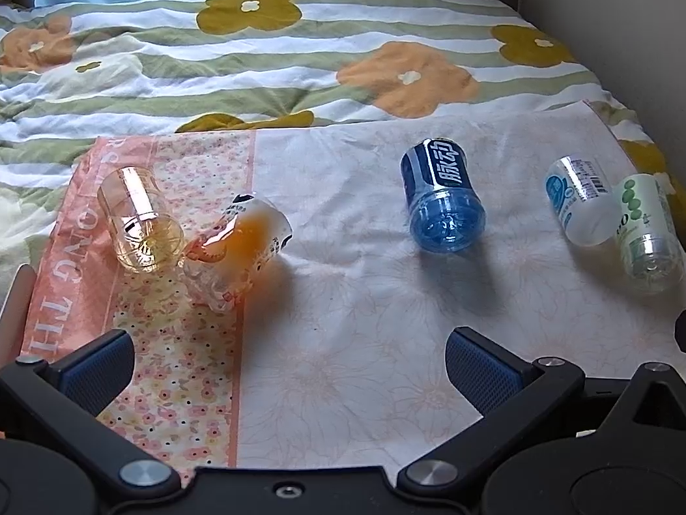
### In a left-right mirrored copy of the photo, which side of the white cup near (578, 201) is the blue cup near (443, 197) on, right or left? Return JSON.
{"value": "right"}

### Which half of the picture would contain the white cup near (578, 201), right or left, after a flip that keeps the left and right edges where they are? Return JSON.
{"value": "right"}

### Rotate the picture 90 degrees clockwise. Does the orange-tinted cup near (238, 253) end up below or above the green-dotted cup near (647, 233)? Return JSON.
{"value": "above"}

### Would turning the camera left swing it toward or away from the green-dotted cup near (647, 233)? Return JSON.
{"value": "away from"}

### If sunlight bounced off a mirror at the blue cup near (443, 197) and landed on the orange-tinted cup near (238, 253), which way in the frame would the reflected light travel, left or right? Return JSON.
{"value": "left"}

